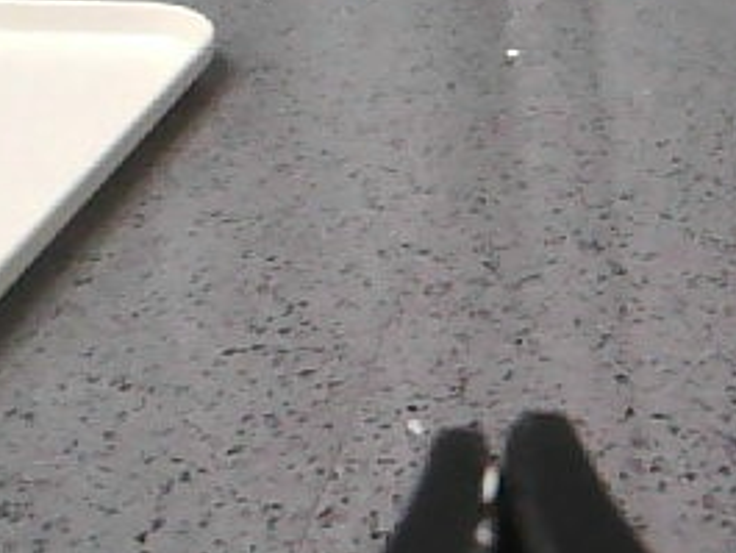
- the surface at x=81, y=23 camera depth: 46 cm
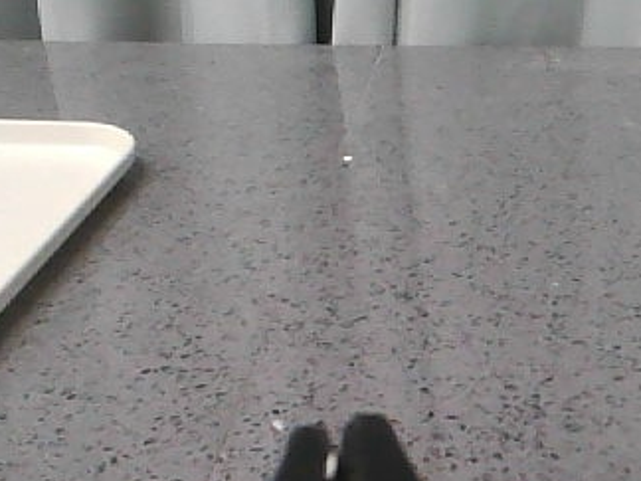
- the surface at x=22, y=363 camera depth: 30 cm
